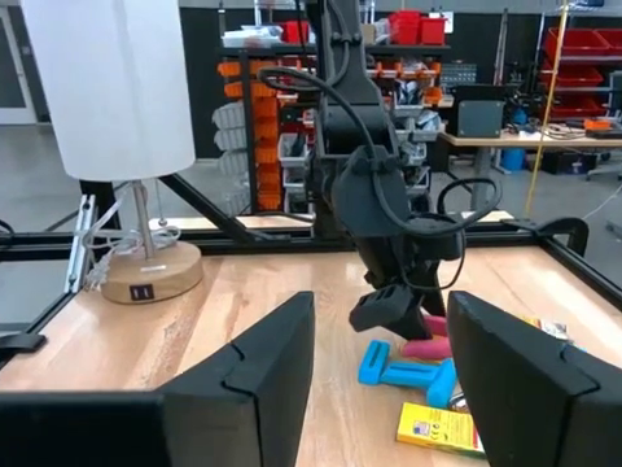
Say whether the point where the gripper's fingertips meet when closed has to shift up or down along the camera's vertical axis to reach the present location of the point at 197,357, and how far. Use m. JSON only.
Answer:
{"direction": "down", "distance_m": 0.114}

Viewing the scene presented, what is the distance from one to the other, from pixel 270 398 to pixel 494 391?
0.044 m

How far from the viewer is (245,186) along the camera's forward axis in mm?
2793

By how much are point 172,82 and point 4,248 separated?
1.428 ft

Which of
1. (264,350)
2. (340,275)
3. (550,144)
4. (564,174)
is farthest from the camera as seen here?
(564,174)

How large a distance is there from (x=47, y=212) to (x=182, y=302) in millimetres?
3141

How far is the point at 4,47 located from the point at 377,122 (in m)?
6.114

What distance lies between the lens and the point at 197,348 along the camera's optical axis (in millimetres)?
472

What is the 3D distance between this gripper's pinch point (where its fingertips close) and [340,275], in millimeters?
516

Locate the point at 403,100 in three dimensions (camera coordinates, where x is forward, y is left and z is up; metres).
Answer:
(2.142, -0.482, 0.688)

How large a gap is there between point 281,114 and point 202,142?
1.561 metres

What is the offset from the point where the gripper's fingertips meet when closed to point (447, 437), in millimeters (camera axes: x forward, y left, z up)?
(224, -94, -148)

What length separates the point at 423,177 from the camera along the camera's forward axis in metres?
2.279

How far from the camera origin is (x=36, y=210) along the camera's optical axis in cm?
319.5

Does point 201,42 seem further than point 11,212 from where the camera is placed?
Yes

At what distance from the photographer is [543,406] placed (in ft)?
0.203

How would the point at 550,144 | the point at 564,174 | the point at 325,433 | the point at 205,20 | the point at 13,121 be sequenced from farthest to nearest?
the point at 13,121 > the point at 564,174 > the point at 205,20 > the point at 550,144 > the point at 325,433

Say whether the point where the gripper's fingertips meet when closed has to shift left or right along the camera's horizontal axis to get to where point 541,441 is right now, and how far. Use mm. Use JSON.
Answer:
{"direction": "right", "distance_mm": 18}

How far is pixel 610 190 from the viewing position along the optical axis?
11.927 ft

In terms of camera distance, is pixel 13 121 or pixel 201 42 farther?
pixel 13 121

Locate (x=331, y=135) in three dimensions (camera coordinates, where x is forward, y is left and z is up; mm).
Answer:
(404, -20, 94)

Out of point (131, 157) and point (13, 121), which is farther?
point (13, 121)

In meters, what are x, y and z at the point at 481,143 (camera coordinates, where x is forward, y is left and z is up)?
(2.137, -0.895, 0.472)

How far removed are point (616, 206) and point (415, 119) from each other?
7.512 feet

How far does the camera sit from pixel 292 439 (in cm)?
8.0

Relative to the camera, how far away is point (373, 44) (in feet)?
6.820

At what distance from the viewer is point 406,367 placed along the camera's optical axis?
40.1 cm
